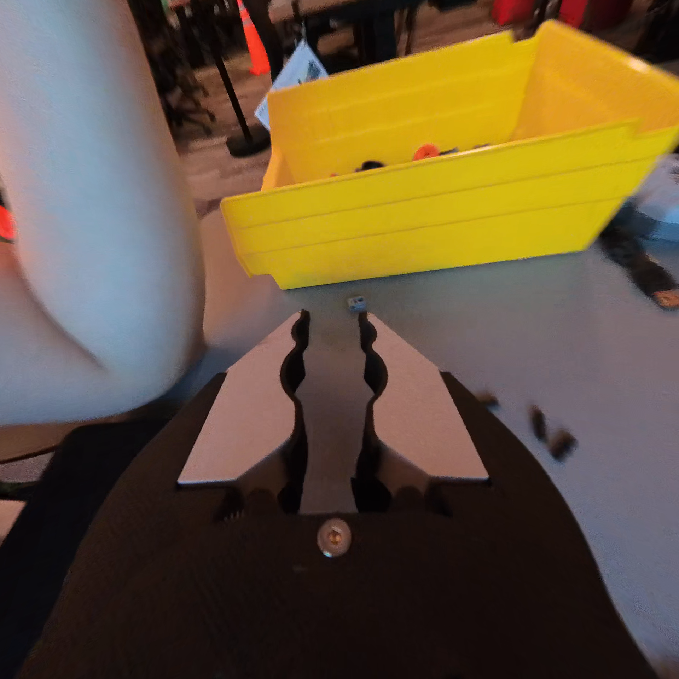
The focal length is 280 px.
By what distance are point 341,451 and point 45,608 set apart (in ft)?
0.556

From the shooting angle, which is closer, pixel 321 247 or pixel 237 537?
pixel 237 537

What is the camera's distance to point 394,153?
347mm

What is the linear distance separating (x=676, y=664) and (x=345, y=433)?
0.541 ft

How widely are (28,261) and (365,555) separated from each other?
0.192m

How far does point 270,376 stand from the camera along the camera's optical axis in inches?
3.65

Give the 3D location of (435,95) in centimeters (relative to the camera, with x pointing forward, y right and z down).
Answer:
(30.3, 10.2, -26.0)

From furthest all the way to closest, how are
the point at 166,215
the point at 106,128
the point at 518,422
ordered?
the point at 518,422, the point at 166,215, the point at 106,128

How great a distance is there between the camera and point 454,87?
29.7cm

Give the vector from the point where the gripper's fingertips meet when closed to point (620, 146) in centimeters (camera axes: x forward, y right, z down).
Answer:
(1.1, 16.4, -9.8)

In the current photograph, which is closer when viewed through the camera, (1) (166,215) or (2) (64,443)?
(1) (166,215)

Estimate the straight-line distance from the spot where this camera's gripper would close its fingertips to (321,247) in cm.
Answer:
9.7

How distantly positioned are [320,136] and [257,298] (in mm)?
213

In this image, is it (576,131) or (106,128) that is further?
(576,131)

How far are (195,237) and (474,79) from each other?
1.079ft

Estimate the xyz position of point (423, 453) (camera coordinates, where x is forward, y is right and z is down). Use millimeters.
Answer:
(69, 20, 28)

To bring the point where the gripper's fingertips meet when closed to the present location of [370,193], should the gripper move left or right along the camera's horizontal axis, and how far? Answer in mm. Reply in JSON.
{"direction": "right", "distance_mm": 22}

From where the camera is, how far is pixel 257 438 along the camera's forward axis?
0.072m

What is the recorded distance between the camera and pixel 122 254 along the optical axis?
0.465 ft

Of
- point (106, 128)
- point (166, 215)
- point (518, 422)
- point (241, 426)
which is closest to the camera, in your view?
point (241, 426)

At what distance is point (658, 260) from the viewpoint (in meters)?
0.217

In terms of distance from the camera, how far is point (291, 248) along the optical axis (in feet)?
0.752

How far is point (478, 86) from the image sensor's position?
29.7 centimetres

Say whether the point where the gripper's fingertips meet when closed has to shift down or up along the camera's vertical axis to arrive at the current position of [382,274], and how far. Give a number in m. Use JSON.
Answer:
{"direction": "up", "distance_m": 0.045}

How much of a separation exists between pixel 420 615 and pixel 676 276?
298 mm

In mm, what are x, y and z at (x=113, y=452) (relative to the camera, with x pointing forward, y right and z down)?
(190, -151, 75)

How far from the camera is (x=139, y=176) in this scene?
13.2 cm
